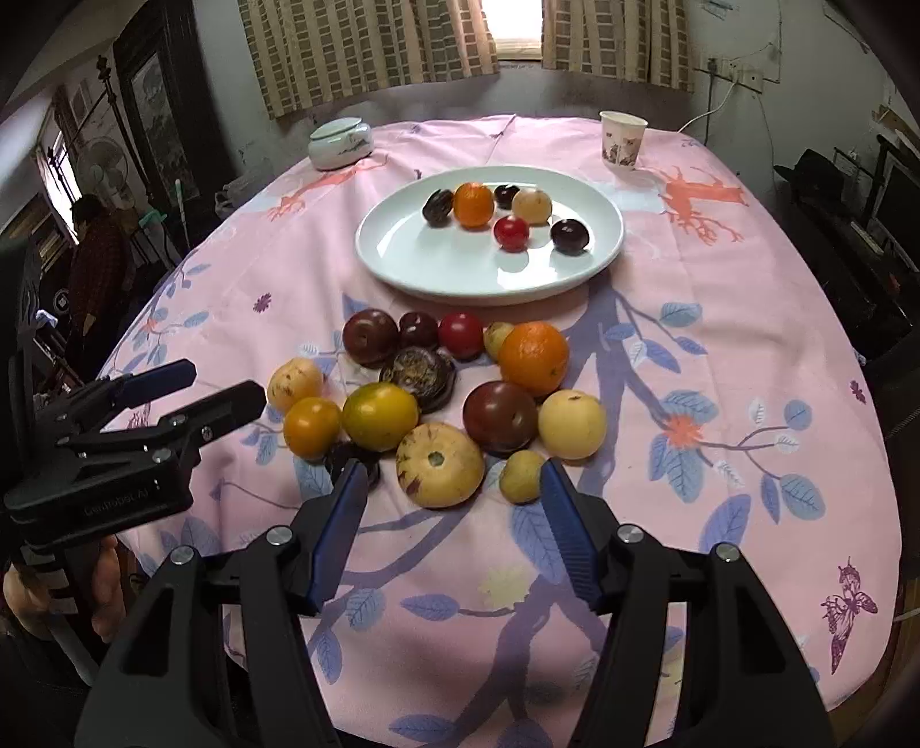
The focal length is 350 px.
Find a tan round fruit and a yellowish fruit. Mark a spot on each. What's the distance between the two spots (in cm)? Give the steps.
Tan round fruit: pixel (439, 463), depth ≈ 17.3 cm
Yellowish fruit: pixel (378, 413), depth ≈ 18.1 cm
Difference across the image ≈ 4.0 cm
Depth difference = 18.1 − 17.3 = 0.8 cm
Straight-line distance = √(difference across the image² + depth difference²) = √(4.0² + 0.8²) = 4.1 cm
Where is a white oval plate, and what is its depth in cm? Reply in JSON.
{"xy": [448, 263], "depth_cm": 30.9}
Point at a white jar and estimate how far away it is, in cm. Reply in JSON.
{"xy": [343, 141], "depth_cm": 53.9}
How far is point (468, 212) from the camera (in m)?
0.32
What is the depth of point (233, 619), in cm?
13.4
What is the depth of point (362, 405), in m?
0.18
